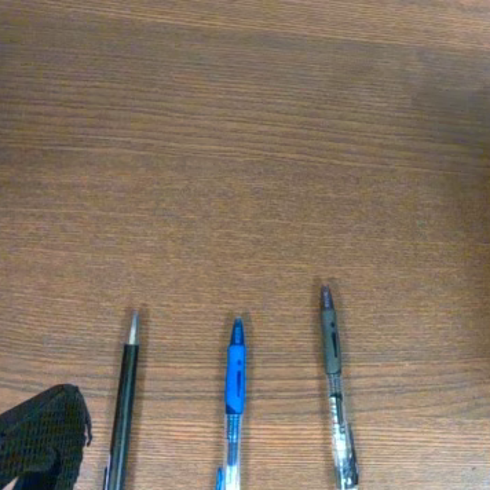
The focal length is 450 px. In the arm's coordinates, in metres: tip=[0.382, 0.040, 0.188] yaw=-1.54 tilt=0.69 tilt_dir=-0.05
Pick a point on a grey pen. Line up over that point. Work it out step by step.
Grey pen: pixel (342, 434)
Going straight down, the gripper lands at: (284, 370)
Gap right in the picture ≈ 0.037 m
Gap up in the picture ≈ -0.038 m
Picture right, in the arm's axes = (cos(yaw), sin(yaw)) = (cos(-1.54), sin(-1.54)) = (0.031, -1.000)
Picture up, in the arm's axes = (-sin(yaw), cos(yaw)) = (1.000, 0.031)
Move = gap right · picture right + gap up · picture up = 0.037 · (0.031, -1.000) + (-0.038) · (1.000, 0.031) = (-0.037, -0.038) m
Goal = tip + move = (0.382, 0.040) + (-0.037, -0.038) = (0.345, 0.002) m
Distance to move = √((-0.037)² + (-0.038)²) = 0.053 m
Lined up before the move (within 0.02 m)? 0.053 ≥ 0.02, so no
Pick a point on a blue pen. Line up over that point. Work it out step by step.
Blue pen: pixel (234, 383)
Going straight down, the gripper lands at: (284, 370)
Gap right in the picture ≈ -0.030 m
Gap up in the picture ≈ -0.008 m
Picture right, in the arm's axes = (cos(yaw), sin(yaw)) = (cos(-1.54), sin(-1.54)) = (0.031, -1.000)
Picture up, in the arm's axes = (-sin(yaw), cos(yaw)) = (1.000, 0.031)
Move = gap right · picture right + gap up · picture up = -0.030 · (0.031, -1.000) + (-0.008) · (1.000, 0.031) = (-0.009, 0.030) m
Goal = tip + move = (0.382, 0.040) + (-0.009, 0.030) = (0.373, 0.070) m
Distance to move = √((-0.009)² + 0.030²) = 0.031 m
Lined up before the move (within 0.02 m)? 0.031 ≥ 0.02, so no
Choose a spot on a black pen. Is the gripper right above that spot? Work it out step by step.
Black pen: pixel (116, 470)
Going straight down, the gripper lands at: (284, 370)
Gap right in the picture ≈ -0.098 m
Gap up in the picture ≈ -0.058 m
Picture right, in the arm's axes = (cos(yaw), sin(yaw)) = (cos(-1.54), sin(-1.54)) = (0.031, -1.000)
Picture up, in the arm's axes = (-sin(yaw), cos(yaw)) = (1.000, 0.031)
Move = gap right · picture right + gap up · picture up = -0.098 · (0.031, -1.000) + (-0.058) · (1.000, 0.031) = (-0.061, 0.096) m
Goal = tip + move = (0.382, 0.040) + (-0.061, 0.096) = (0.321, 0.136) m
Distance to move = √((-0.061)² + 0.096²) = 0.114 m
Lined up (within 0.02 m)? 0.114 ≥ 0.02, so no
